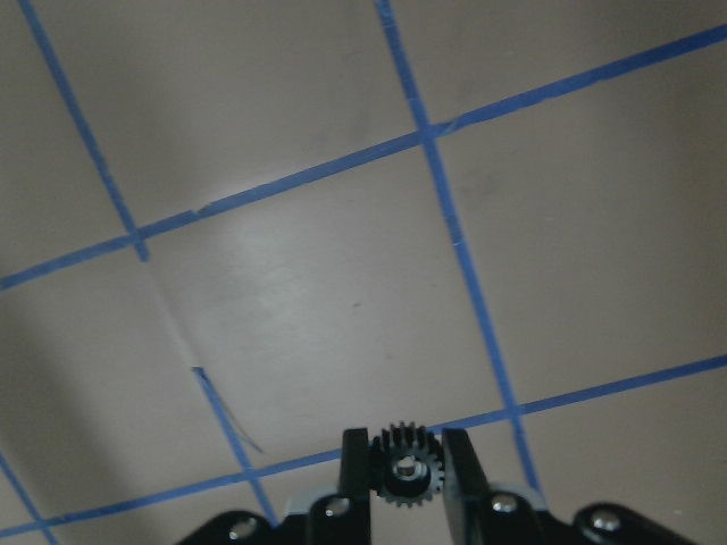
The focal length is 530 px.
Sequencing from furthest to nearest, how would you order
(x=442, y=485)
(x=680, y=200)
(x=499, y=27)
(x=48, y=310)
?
(x=48, y=310)
(x=680, y=200)
(x=499, y=27)
(x=442, y=485)

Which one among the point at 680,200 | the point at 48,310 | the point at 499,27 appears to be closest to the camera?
the point at 499,27

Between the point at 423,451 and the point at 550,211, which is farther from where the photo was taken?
the point at 550,211

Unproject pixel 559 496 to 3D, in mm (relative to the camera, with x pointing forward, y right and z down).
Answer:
(467, 171, 199)

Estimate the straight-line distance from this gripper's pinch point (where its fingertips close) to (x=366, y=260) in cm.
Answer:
26.5

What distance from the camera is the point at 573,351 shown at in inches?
16.68

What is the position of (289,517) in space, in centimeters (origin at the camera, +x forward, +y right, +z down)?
(11.0, -1.6, 5.1)

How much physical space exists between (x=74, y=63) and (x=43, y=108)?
45 mm

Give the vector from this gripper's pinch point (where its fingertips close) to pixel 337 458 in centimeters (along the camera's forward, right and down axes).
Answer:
(31.7, -3.7, 11.0)

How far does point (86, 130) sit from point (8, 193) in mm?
92

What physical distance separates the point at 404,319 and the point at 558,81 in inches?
8.20

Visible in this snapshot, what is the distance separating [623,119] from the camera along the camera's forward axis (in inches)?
14.47

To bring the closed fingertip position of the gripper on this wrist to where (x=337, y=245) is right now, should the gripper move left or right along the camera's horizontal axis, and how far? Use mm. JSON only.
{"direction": "left", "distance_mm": 34}

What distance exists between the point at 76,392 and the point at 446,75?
1.379ft

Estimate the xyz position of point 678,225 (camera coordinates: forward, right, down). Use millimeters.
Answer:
(386, 229, -34)

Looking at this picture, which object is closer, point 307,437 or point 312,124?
point 312,124

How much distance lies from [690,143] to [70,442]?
0.581 m

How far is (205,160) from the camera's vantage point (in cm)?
40.4

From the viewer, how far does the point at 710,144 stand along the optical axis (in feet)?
1.203

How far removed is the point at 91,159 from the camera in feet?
1.352

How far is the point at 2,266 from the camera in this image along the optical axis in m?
0.449

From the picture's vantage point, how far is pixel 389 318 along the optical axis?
43.0cm

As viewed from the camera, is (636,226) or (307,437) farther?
(307,437)

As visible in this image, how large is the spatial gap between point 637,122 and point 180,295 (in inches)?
14.70

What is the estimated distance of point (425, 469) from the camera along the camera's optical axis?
0.138 meters

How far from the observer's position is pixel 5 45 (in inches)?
15.40

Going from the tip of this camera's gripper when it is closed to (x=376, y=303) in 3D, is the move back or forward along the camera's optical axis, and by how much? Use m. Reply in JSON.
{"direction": "forward", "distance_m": 0.267}
